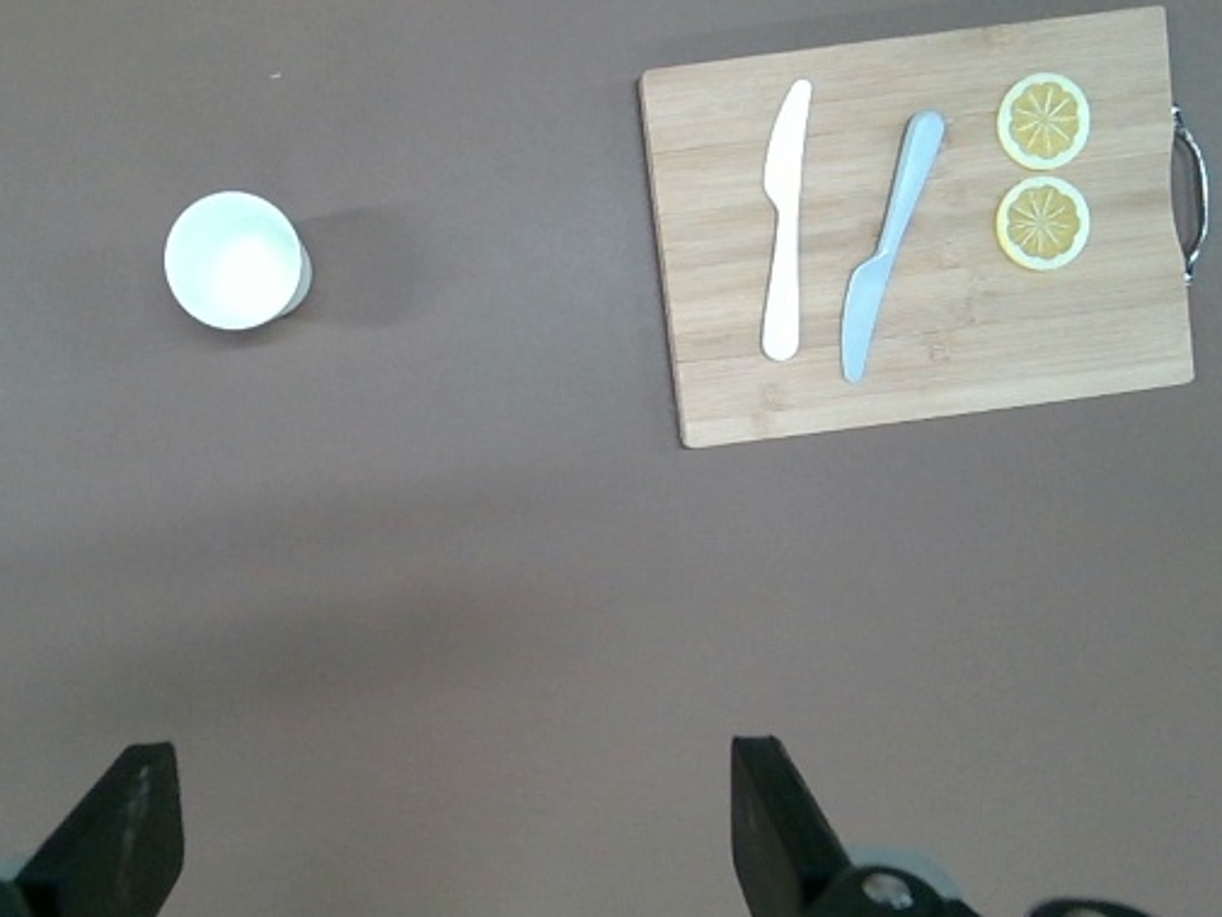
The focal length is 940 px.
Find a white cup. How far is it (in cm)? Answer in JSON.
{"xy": [238, 267], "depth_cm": 55.9}
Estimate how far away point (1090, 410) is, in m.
0.605
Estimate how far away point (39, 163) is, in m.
0.597
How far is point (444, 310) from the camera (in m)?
0.603
